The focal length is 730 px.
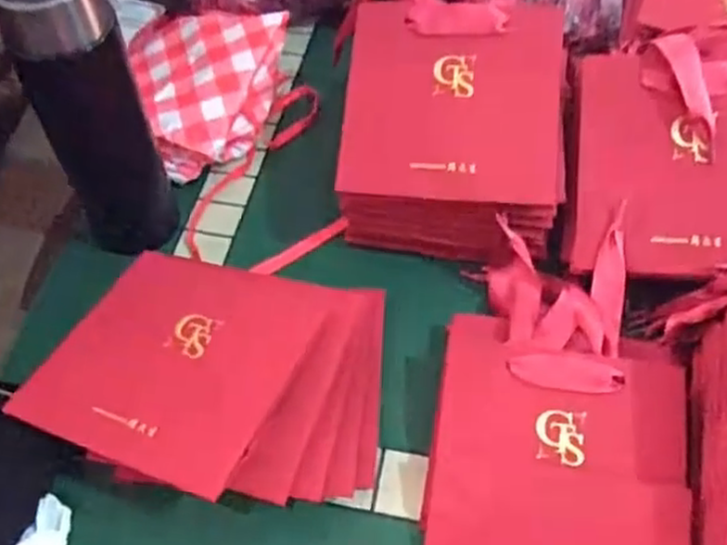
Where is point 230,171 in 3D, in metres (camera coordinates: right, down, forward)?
(-0.107, -0.081, 0.587)

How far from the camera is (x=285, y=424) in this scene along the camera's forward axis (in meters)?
0.412

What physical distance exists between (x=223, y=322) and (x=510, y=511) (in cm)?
20.2

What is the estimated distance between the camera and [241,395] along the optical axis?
414mm

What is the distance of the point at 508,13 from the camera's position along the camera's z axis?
0.501 meters

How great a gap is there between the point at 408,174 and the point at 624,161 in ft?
0.465

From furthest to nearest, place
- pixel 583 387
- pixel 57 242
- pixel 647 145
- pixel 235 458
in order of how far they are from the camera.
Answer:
pixel 57 242
pixel 647 145
pixel 583 387
pixel 235 458

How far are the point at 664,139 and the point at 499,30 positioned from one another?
131 mm

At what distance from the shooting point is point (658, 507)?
1.318 ft

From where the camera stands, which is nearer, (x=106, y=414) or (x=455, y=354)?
(x=106, y=414)

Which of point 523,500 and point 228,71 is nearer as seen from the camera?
point 523,500

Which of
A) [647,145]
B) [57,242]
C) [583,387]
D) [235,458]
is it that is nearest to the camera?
[235,458]

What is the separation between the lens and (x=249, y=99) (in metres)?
0.583

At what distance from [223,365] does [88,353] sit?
0.262 feet

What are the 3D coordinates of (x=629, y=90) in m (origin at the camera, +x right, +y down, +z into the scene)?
(0.173, -0.119, 0.482)

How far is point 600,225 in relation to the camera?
0.484m

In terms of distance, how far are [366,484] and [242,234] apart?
0.219 meters

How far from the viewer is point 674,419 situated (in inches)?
16.52

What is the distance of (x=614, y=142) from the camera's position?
0.484 m

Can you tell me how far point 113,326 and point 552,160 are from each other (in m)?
0.292

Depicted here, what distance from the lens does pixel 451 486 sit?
420 millimetres

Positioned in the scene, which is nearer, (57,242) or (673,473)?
(673,473)

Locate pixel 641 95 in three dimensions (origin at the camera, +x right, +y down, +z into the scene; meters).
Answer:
(0.180, -0.115, 0.480)
